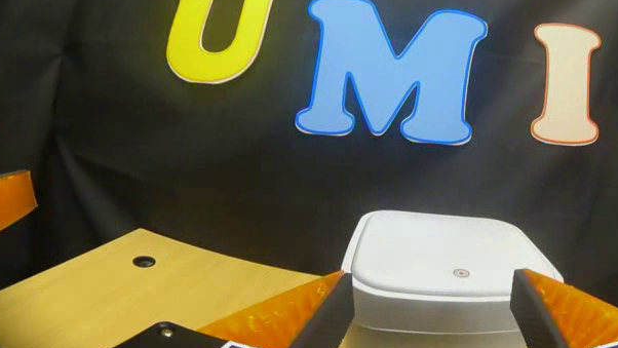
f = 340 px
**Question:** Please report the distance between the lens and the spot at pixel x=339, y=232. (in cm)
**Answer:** 65.7 cm.

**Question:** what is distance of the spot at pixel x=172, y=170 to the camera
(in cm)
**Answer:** About 73.2 cm.

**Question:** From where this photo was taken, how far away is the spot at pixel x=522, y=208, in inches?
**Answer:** That's 21.9 in.

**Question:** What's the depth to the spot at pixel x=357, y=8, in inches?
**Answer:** It's roughly 21.4 in from the lens.

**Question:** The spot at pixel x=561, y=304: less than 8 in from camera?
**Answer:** Yes

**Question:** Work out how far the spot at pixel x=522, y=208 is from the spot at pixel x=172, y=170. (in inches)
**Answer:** That's roughly 30.6 in.

